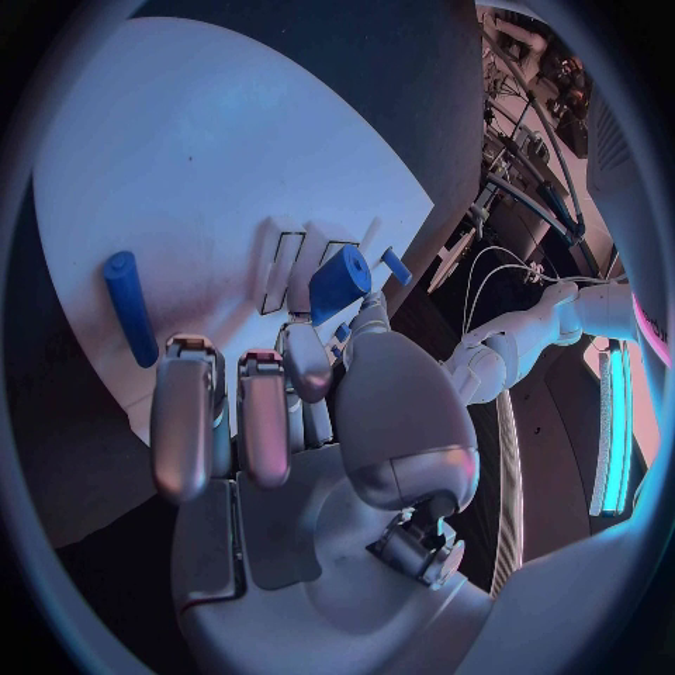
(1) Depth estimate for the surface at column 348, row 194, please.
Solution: 12.1 cm
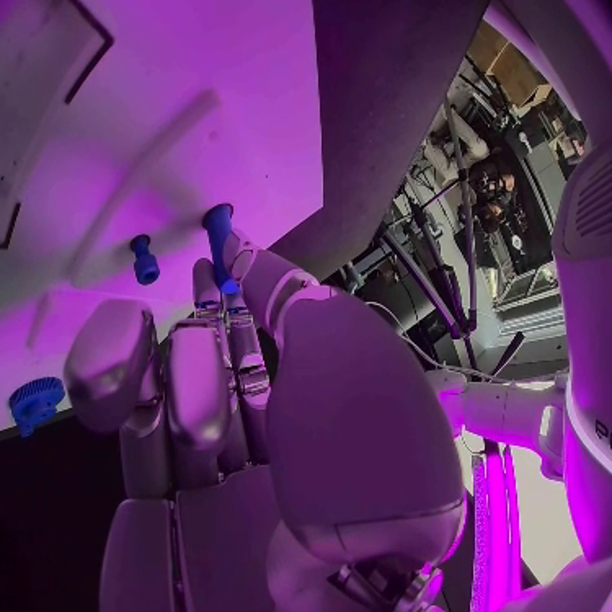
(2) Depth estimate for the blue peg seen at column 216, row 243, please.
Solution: 12.1 cm
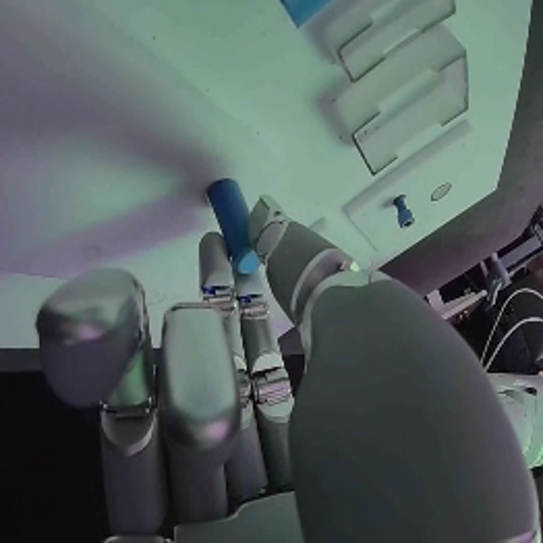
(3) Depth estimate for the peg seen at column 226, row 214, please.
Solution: 13.5 cm
